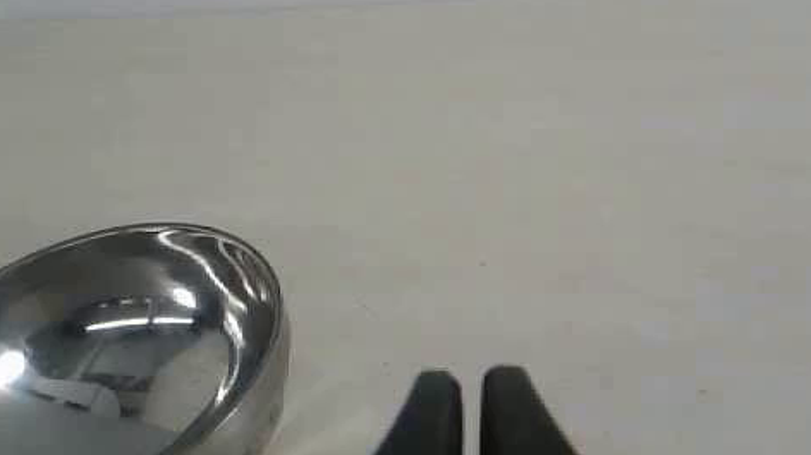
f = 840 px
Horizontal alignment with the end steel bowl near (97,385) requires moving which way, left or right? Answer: Easy: left.
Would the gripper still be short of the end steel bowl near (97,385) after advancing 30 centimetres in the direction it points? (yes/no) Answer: no
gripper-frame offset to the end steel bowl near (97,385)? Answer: Shift 15.1 centimetres left, 11.9 centimetres down and 20.2 centimetres forward.
